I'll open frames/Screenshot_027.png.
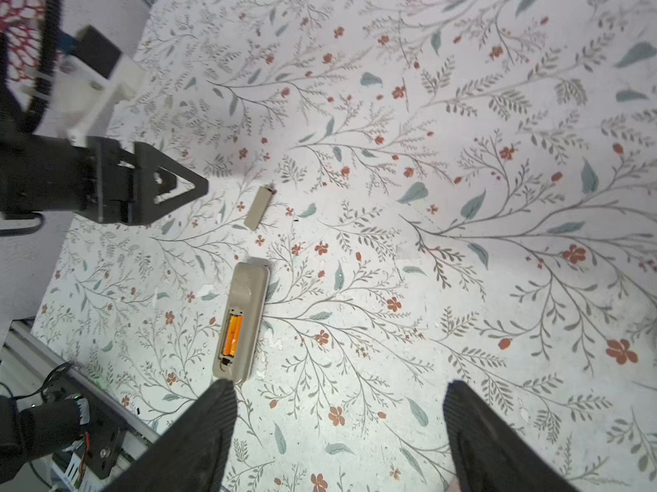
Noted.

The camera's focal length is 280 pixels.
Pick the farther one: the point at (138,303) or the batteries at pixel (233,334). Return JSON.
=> {"result": "point at (138,303)"}
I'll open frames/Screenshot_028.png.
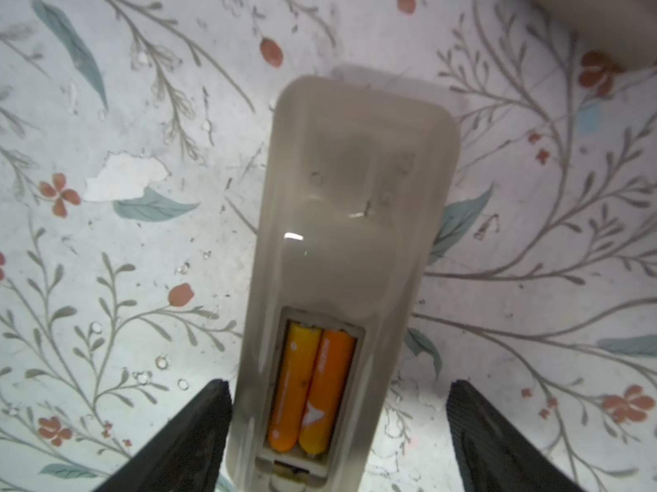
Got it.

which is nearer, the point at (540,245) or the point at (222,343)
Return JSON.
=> {"result": "point at (540,245)"}
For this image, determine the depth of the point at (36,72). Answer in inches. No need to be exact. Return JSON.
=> {"result_in": 4}
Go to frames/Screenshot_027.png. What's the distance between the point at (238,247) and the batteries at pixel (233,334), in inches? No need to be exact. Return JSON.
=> {"result_in": 4}
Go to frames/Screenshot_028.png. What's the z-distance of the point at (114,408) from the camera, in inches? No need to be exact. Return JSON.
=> {"result_in": 5}
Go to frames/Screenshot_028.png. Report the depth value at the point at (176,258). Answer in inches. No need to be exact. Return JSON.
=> {"result_in": 4}
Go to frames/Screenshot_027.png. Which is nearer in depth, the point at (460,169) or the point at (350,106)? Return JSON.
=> {"result": "point at (460,169)"}
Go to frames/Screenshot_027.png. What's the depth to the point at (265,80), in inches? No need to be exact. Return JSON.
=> {"result_in": 17}
